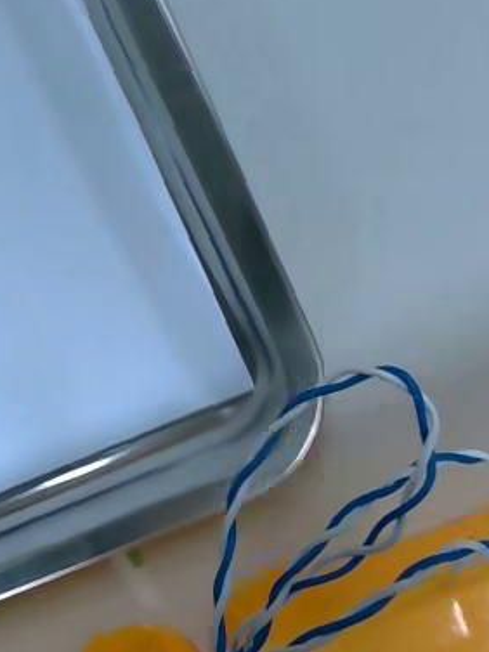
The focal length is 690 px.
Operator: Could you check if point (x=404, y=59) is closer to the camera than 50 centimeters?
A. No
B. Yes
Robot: B
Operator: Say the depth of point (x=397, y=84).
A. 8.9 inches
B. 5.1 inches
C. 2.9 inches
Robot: A
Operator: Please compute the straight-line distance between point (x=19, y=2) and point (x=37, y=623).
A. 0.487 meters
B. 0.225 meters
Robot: B
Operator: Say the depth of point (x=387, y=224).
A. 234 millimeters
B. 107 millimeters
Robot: A
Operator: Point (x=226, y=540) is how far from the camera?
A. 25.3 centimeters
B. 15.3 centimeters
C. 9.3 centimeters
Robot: A
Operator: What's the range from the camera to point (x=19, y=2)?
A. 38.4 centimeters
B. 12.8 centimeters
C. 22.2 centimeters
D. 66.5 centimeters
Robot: C
